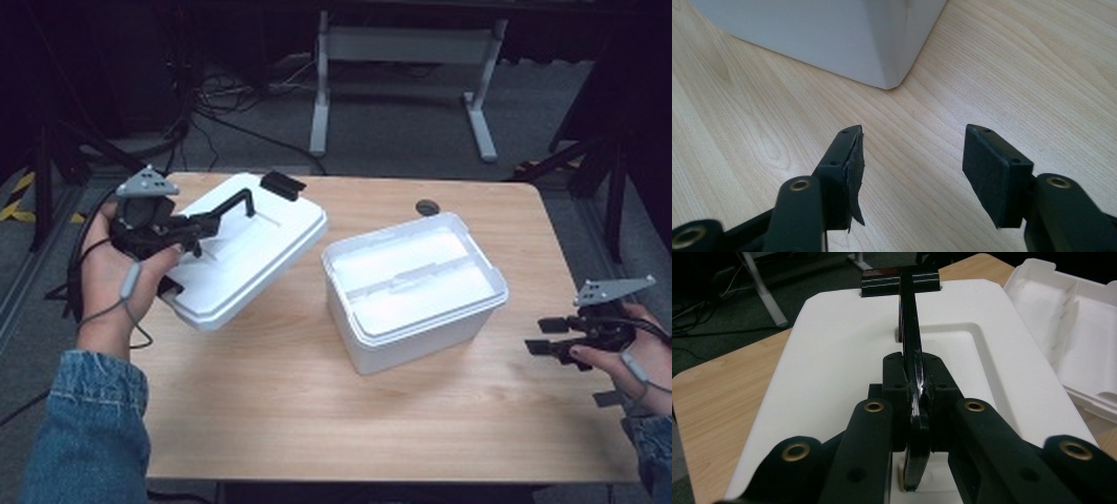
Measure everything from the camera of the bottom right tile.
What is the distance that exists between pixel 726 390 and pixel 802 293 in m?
1.414

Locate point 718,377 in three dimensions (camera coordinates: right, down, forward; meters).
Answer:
(-0.289, -0.001, 0.370)

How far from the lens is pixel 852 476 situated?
53 mm

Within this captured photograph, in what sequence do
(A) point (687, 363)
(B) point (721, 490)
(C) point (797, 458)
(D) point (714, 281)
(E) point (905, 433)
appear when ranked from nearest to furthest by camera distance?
(C) point (797, 458) → (E) point (905, 433) → (B) point (721, 490) → (A) point (687, 363) → (D) point (714, 281)

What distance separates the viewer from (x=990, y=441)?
0.201 feet

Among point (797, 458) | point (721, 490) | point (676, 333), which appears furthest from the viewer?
point (676, 333)

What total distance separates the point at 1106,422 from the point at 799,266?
6.732 ft

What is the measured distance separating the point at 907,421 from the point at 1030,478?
0.142 feet

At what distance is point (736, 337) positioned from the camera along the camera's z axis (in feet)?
4.393

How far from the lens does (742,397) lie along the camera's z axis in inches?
13.79

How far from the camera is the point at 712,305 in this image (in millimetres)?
1504

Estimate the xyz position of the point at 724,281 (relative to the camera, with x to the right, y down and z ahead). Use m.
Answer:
(-1.257, -0.716, 1.662)

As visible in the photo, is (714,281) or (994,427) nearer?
(994,427)

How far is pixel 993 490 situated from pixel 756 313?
1.740 meters

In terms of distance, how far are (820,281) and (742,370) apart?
1.506 meters

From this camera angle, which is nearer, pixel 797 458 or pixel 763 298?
pixel 797 458

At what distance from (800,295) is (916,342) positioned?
1685 millimetres

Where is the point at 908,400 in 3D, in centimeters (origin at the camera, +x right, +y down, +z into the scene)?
(0.5, 0.8, 8.5)

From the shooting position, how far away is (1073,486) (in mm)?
53

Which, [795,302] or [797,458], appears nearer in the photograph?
[797,458]

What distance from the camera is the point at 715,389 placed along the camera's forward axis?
0.358 meters

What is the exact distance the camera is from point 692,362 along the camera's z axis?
1228 mm

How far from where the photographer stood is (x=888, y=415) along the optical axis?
0.073 metres
